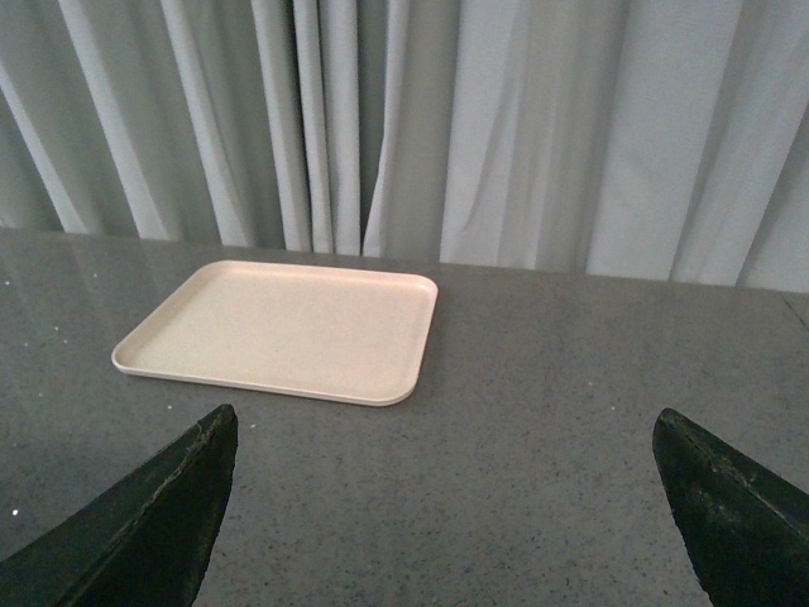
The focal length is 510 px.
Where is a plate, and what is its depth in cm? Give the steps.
Position in the image: (286, 328)
Opposite edges: (155, 309), (425, 344)
Size in the image = sqrt((425 - 155)**2 + (344 - 309)**2) = 272 px
Real size ~ 30.6 cm
Distance from the camera = focal length * real size / size in the image = 510 * 30.6 / 272 = 57.4 cm
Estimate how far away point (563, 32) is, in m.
0.501
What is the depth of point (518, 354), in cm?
51.3
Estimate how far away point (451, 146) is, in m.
0.585
